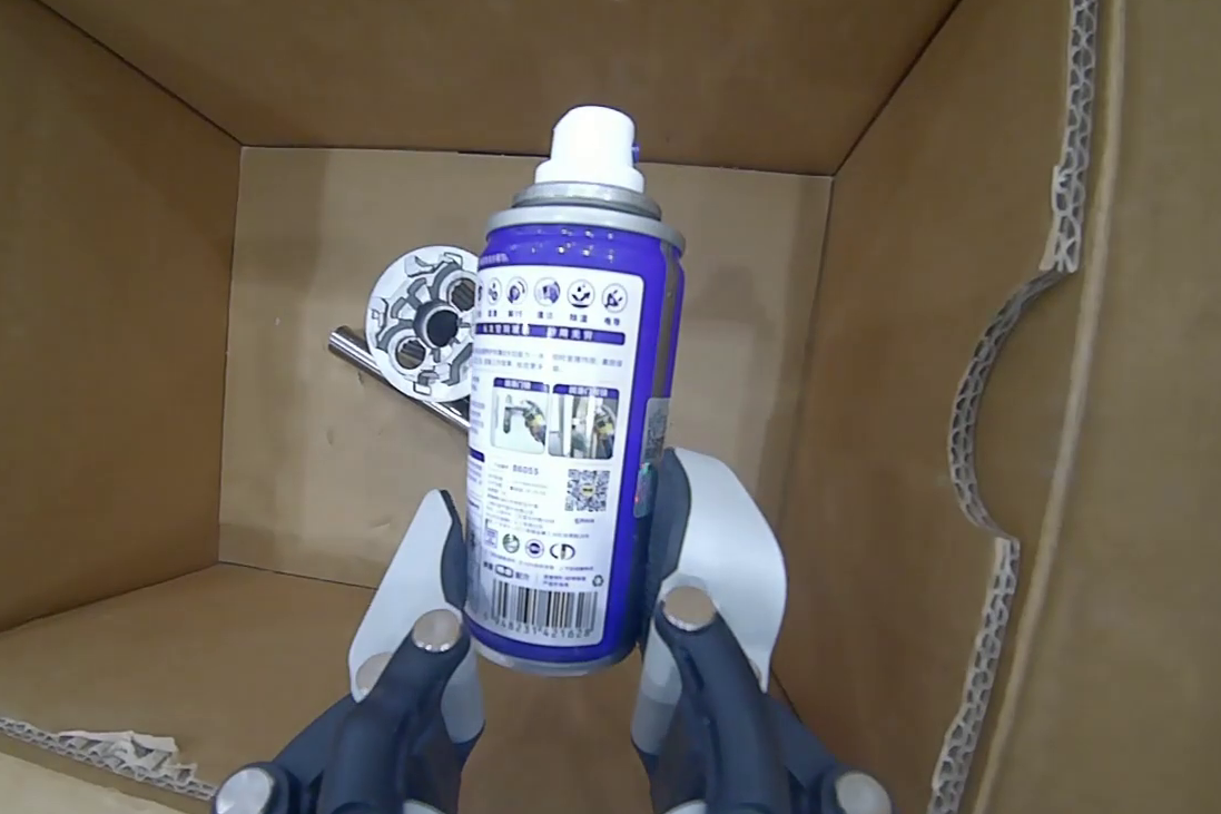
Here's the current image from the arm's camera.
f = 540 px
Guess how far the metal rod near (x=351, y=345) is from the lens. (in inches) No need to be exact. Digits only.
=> 10
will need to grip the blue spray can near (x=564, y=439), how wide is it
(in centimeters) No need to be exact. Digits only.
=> 4
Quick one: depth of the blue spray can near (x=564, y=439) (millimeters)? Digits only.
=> 98
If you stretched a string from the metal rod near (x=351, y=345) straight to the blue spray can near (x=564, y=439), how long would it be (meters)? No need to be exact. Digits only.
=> 0.19
